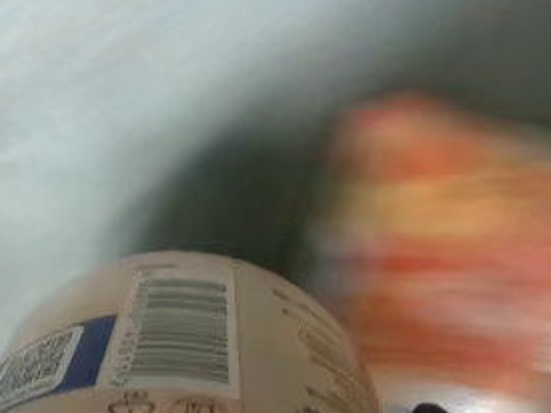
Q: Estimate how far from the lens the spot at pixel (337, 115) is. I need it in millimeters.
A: It's roughly 150 mm from the lens.
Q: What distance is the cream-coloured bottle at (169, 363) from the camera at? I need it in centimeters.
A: Its depth is about 7.4 cm.
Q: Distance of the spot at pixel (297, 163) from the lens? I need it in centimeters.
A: Looks like 15.3 cm.
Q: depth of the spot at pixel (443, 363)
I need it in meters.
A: It's 0.171 m away.
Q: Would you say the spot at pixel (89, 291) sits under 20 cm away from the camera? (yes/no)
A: yes
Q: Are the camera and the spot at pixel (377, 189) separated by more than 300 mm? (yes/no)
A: no
